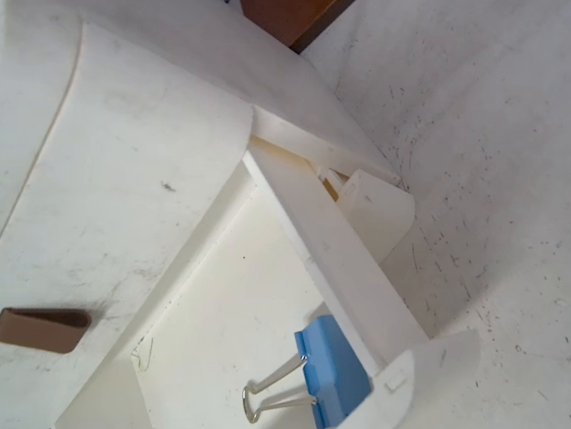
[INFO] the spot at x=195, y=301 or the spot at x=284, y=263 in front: The spot at x=284, y=263.
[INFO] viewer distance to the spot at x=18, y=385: 24.9cm.
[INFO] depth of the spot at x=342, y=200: 25.8cm.
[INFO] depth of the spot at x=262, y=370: 27.1cm.
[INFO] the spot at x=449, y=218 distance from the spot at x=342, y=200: 8.6cm.
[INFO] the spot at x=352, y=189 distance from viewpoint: 25.5cm.
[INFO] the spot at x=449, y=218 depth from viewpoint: 28.6cm.
